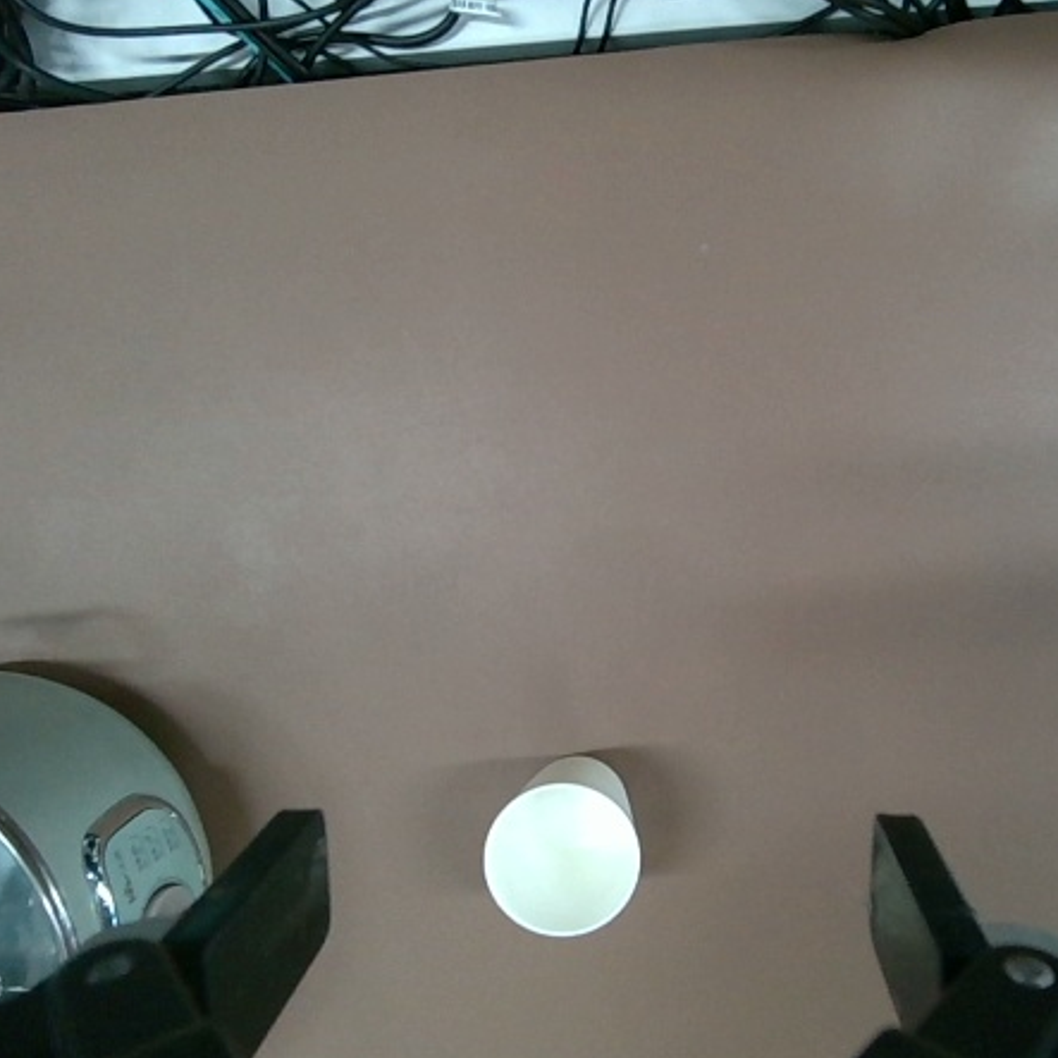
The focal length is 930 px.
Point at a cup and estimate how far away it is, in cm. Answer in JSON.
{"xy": [562, 849], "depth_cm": 45.4}
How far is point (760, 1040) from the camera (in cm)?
53.9
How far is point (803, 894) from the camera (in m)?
0.536
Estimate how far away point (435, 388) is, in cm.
52.9
